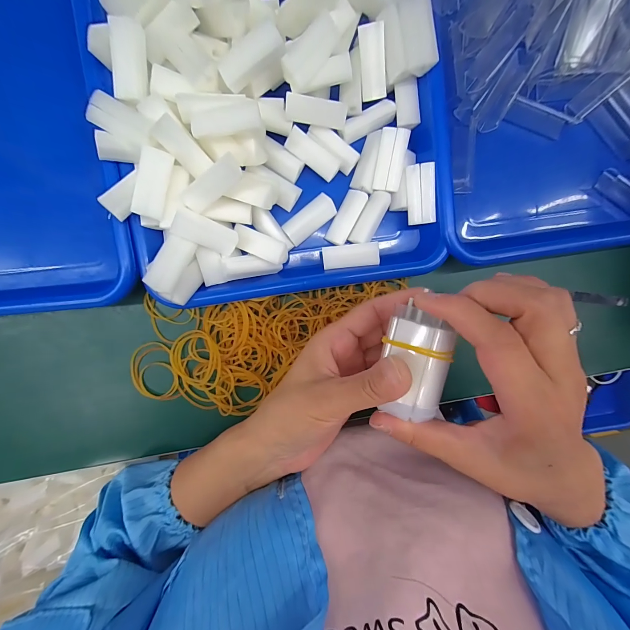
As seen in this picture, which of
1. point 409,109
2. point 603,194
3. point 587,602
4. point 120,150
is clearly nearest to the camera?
point 587,602

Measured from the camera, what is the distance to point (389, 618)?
145 millimetres

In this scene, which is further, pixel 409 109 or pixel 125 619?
pixel 409 109

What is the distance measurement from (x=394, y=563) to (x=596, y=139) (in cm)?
36.0

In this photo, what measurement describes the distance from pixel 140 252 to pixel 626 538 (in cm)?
37.1

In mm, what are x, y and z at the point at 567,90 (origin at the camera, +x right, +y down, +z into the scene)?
(200, -178, 242)

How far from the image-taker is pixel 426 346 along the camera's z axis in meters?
0.163

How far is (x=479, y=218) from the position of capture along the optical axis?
261 mm

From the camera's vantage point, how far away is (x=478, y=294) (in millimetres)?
152

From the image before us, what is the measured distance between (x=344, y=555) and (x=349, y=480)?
0.045m

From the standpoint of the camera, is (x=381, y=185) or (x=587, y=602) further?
(x=381, y=185)

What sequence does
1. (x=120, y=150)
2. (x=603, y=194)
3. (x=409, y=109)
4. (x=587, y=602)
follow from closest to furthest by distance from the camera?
(x=587, y=602) < (x=120, y=150) < (x=409, y=109) < (x=603, y=194)

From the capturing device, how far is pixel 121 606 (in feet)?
0.618

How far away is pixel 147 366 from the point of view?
27.5cm

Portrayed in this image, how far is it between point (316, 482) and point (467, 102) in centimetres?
31.1

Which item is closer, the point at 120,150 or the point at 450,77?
the point at 120,150

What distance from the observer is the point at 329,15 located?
0.203 meters

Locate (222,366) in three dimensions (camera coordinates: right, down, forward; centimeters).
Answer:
(-7.8, 4.4, 25.7)

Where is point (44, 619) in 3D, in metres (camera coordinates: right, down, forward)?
(-0.165, 0.185, 0.185)

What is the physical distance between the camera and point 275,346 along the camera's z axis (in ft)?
0.841

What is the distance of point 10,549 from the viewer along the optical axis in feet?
1.178

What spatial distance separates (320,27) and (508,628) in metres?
0.362

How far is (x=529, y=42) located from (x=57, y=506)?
0.686 m
